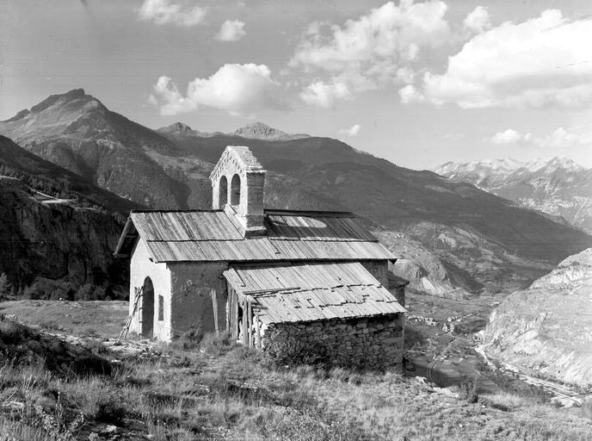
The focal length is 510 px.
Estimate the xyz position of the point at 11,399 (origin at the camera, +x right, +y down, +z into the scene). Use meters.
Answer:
(-3.47, 2.18, 6.19)

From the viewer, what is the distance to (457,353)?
41.1 metres

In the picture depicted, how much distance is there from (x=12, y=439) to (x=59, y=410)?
4.03ft

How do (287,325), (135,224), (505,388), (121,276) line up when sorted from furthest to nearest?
(121,276) → (505,388) → (135,224) → (287,325)

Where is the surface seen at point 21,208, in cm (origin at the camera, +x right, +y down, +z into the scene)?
(-2933, -133, 5416)

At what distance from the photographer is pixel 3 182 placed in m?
54.1

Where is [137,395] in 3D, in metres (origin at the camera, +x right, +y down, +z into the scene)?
(-2.50, 2.76, 8.01)

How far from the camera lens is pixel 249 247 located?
16.6 m

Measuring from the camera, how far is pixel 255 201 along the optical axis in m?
17.2

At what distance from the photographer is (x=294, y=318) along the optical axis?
13.6 m

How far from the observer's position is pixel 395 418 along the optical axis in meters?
9.71

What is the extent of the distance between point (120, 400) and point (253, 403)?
2352mm

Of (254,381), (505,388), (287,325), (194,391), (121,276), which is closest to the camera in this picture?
(194,391)

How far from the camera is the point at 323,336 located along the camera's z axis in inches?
553

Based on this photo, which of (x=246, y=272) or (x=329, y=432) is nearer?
(x=329, y=432)

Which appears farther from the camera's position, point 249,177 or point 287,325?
point 249,177

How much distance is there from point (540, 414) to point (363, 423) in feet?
18.5

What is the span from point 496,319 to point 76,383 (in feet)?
155

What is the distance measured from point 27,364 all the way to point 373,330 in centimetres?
963

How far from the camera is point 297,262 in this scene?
1677 cm

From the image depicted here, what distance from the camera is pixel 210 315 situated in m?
15.5

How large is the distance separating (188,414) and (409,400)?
5775 millimetres
